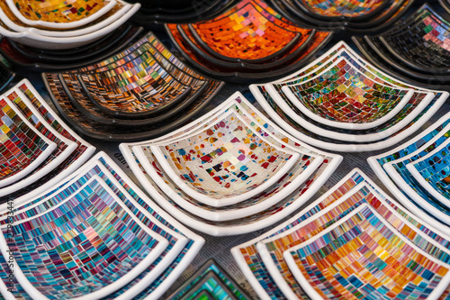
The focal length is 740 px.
The physical width of the multicolored mosaic bowl @ x=251, y=206 comes out to 22 cm.
The mosaic plate @ x=249, y=219 measures 20 cm across.
In the real scene, the mosaic plate @ x=249, y=219 and the stacked dish @ x=229, y=170 are separated by 11 cm, point to point.
